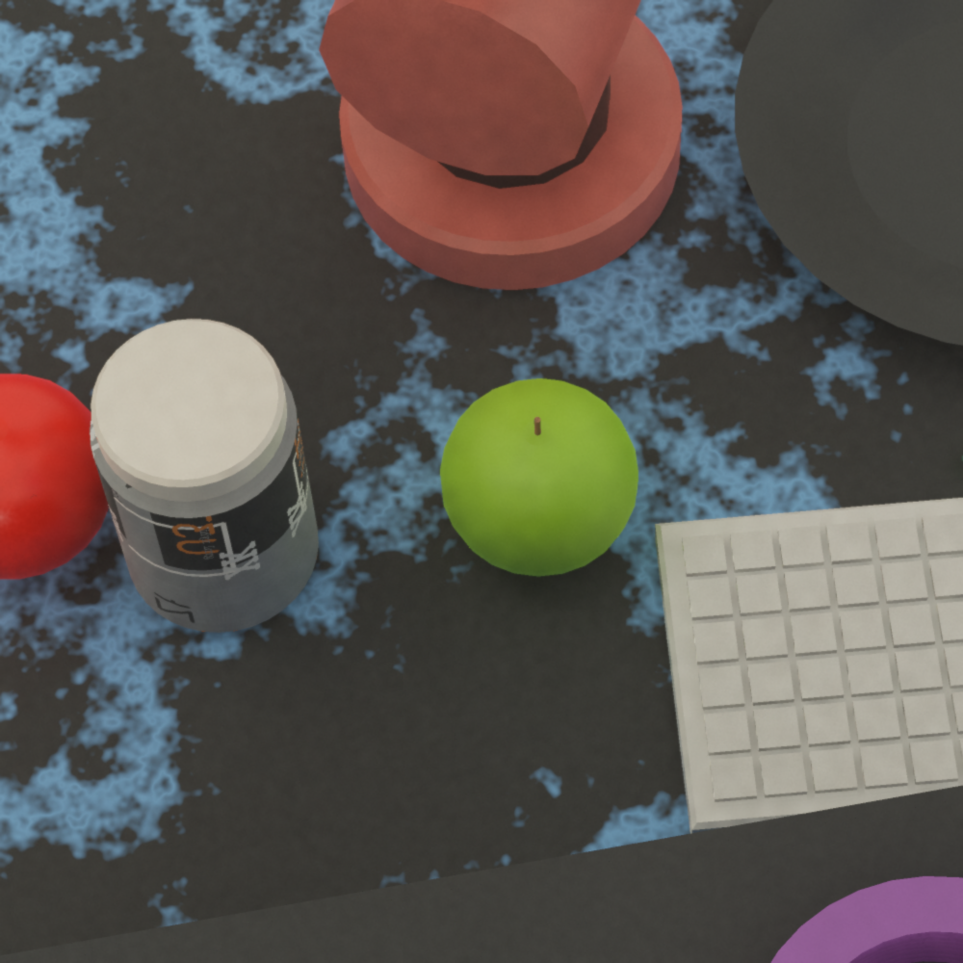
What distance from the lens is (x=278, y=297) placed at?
1.245 meters

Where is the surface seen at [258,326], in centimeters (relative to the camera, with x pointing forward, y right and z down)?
(123.8, -9.3, -6.5)

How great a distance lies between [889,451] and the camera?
1.201 meters

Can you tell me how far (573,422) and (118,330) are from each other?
0.219m

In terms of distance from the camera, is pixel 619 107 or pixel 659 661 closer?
pixel 659 661

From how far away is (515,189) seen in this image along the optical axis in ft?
4.018

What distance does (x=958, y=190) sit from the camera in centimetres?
125.4

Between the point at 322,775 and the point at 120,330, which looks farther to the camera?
the point at 120,330

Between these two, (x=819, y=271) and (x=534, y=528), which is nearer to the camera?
(x=534, y=528)

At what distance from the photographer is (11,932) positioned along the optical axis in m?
1.116

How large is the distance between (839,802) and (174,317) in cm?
34.8

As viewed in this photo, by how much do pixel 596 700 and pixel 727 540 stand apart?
3.24 inches

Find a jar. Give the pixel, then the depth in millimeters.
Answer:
(204, 475), 1065 millimeters

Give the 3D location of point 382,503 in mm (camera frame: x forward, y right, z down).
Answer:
(1197, -40, 9)

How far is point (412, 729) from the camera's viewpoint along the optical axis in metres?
1.150

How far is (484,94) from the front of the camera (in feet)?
3.727

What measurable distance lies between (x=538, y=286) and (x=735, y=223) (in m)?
0.090

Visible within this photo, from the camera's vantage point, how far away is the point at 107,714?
1.157 m
